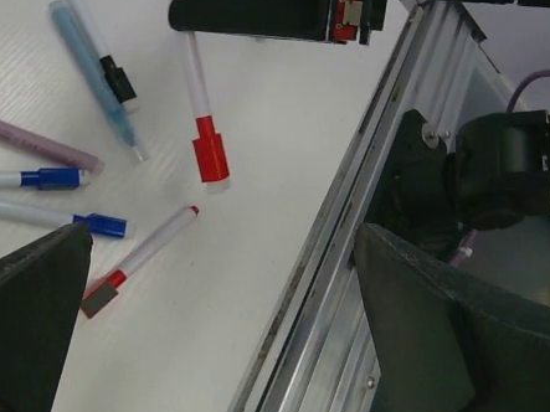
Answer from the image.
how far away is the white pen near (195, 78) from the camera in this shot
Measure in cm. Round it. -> It's about 25 centimetres away.
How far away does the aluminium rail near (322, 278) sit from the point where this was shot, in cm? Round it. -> The aluminium rail near (322, 278) sits about 42 centimetres away.
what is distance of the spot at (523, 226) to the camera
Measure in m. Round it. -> It's 0.65 metres away.
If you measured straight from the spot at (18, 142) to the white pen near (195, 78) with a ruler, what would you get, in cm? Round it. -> About 12 centimetres apart.
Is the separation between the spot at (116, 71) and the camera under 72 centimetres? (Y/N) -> Y.
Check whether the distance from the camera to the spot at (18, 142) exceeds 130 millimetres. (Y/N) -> Y.
